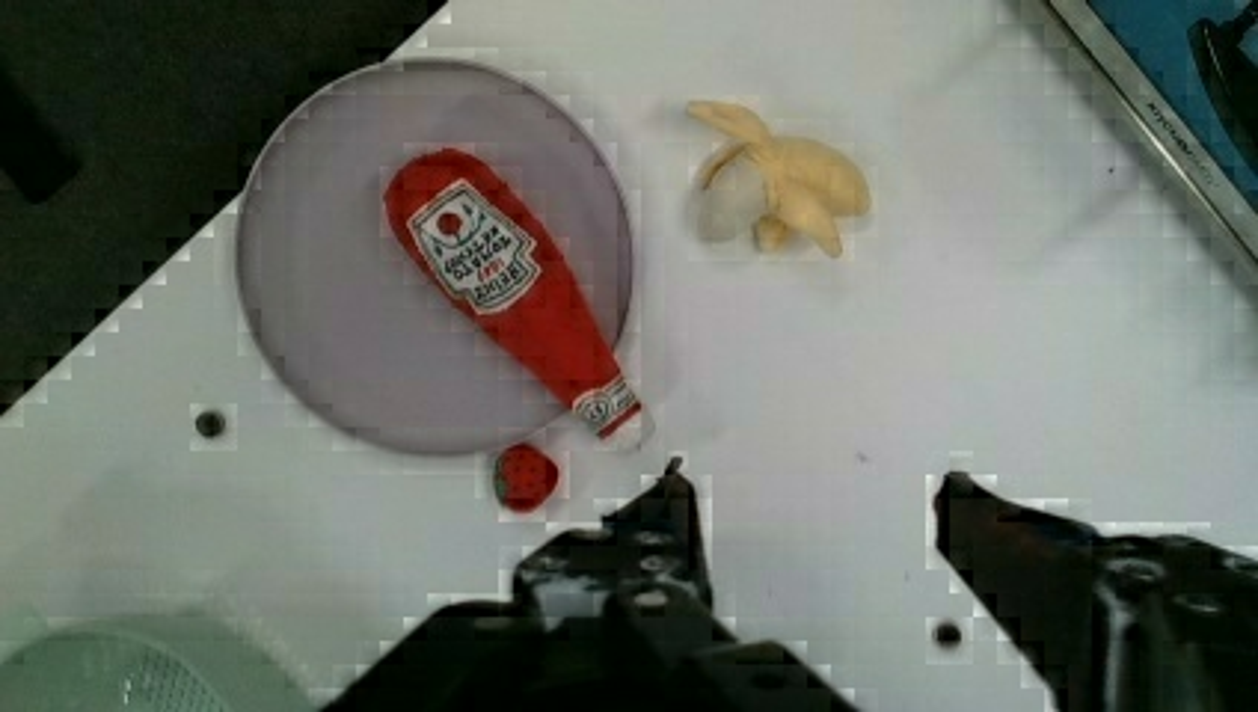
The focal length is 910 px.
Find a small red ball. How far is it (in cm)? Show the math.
Pixel: (526, 476)
Opposite edges: (499, 455), (543, 499)
Span in the image = √((543 − 499)² + (499 − 455)²) = 62 px
Real span ≈ 3.8 cm
Depth = focal length × real span ÷ span in the image = 910 × 3.8 ÷ 62 = 55.8 cm
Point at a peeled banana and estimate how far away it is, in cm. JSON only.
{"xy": [778, 191], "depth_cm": 55.2}
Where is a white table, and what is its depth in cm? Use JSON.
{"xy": [829, 369], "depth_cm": 56.8}
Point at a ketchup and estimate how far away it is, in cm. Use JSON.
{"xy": [505, 292], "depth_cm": 51.9}
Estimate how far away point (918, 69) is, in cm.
56.2
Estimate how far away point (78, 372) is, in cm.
54.6
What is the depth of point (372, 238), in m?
0.546
